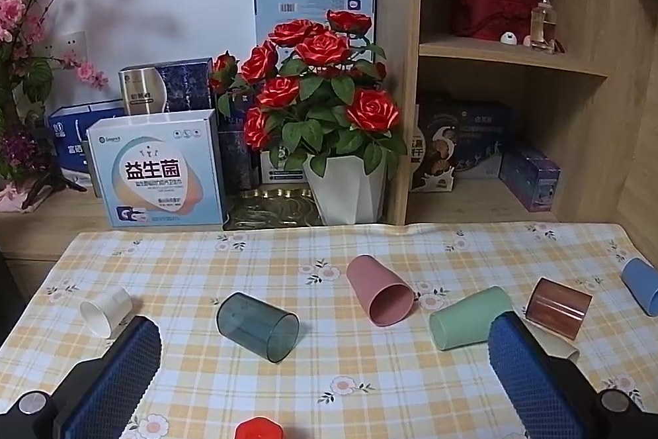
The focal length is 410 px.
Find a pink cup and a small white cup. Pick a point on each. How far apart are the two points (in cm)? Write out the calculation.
Pink cup: at (370, 290), depth ≈ 54.8 cm
Small white cup: at (106, 310), depth ≈ 50.6 cm
Gap across the image ≈ 37.5 cm
Depth gap = 54.8 - 50.6 = 4.2 cm
Total distance = √(gap across the image² + depth gap²) = √(37.5² + 4.2²) = 37.7 cm
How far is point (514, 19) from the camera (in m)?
0.754
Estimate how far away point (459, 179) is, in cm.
103.9
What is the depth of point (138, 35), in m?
0.924
